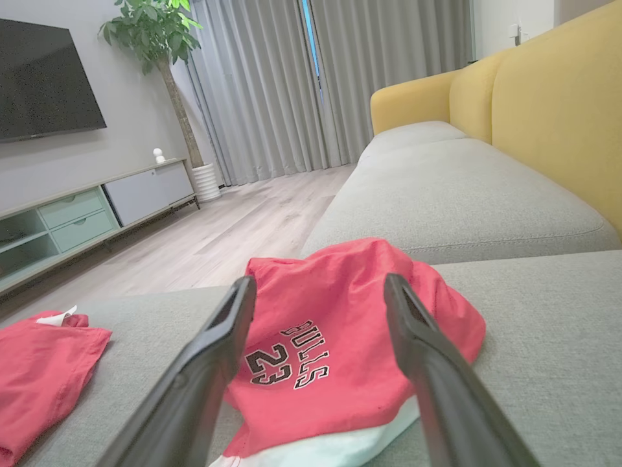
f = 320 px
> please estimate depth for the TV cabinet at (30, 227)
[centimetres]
183.3
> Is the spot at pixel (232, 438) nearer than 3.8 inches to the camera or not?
No
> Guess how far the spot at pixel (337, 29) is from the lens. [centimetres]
326.9
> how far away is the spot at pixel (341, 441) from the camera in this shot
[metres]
0.172
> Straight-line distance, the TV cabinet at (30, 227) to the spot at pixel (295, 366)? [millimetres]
2283
